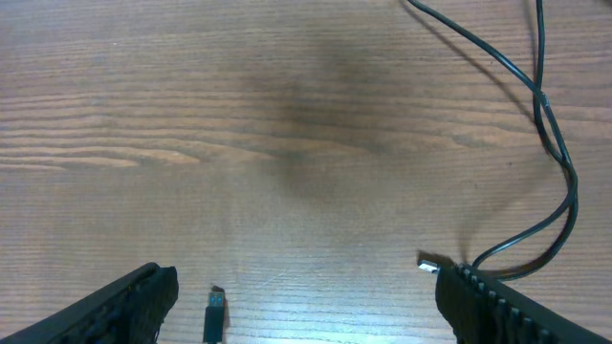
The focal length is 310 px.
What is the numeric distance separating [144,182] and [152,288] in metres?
0.25

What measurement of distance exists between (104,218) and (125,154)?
0.06m

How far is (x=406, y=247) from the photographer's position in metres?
0.28

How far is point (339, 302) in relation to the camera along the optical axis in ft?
0.88

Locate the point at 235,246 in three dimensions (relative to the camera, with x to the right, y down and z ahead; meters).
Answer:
(-0.066, 0.067, 0.283)

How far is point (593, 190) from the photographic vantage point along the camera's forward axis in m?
0.27

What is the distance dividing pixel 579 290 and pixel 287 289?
0.813 ft

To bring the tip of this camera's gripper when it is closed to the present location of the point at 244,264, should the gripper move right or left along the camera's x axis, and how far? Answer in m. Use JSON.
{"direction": "left", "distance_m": 0.057}

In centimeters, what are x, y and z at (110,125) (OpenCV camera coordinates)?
(-20.1, -4.8, 31.2)

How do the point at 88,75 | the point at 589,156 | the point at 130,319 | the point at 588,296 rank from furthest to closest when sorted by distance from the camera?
1. the point at 88,75
2. the point at 589,156
3. the point at 588,296
4. the point at 130,319

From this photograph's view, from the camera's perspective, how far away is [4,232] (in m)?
0.30

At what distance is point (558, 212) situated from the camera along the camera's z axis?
0.27 metres

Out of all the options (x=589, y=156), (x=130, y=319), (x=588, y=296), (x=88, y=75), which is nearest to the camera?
(x=130, y=319)

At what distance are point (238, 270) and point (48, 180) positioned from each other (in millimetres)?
213

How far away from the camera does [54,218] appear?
29.8cm

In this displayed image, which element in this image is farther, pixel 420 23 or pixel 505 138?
pixel 420 23

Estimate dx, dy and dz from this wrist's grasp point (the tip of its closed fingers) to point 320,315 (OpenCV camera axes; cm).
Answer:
(1.2, 9.0, 17.3)

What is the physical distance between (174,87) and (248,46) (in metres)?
0.09

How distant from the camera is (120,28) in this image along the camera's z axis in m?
0.33

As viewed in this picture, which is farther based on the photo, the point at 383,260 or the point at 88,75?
the point at 88,75

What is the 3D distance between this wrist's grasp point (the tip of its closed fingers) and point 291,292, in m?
0.19

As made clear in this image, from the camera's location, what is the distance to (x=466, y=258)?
270 millimetres

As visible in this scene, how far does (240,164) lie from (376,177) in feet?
0.42

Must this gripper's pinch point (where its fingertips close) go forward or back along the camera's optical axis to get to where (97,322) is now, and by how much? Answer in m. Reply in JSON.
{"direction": "back", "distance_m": 0.032}

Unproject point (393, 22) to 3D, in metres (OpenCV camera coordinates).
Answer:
(0.087, -0.154, 0.316)

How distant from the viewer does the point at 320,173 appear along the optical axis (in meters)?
0.29

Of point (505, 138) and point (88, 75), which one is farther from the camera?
point (88, 75)
